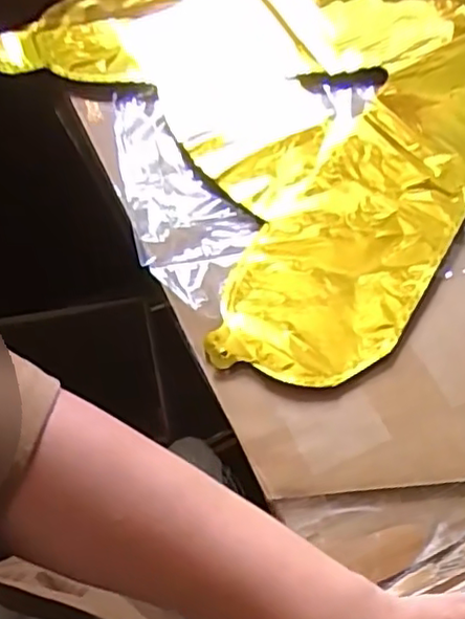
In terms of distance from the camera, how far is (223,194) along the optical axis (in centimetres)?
48.1

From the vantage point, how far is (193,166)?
500 mm

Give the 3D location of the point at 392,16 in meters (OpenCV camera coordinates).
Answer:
(0.137, -0.237, 0.597)

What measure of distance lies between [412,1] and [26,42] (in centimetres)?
31.6

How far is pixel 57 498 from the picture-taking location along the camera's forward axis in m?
0.274

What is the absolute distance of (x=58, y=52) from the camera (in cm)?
58.1

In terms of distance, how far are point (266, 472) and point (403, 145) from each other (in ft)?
0.874

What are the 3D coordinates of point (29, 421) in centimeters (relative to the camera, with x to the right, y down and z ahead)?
(-8.3, 4.9, 28.5)

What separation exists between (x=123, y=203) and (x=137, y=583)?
279 millimetres

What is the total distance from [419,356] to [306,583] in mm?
176

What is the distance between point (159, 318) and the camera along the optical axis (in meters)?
1.035

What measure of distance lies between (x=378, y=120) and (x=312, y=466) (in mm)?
273

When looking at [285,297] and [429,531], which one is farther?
[285,297]

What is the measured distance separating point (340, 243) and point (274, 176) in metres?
0.075

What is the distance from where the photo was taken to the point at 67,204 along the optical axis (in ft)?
2.742

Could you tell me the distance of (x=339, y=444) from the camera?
0.365 metres

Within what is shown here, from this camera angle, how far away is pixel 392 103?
51.8cm

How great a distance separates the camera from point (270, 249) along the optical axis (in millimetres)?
450

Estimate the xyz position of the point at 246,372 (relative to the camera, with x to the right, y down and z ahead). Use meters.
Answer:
(0.009, 0.039, 0.399)
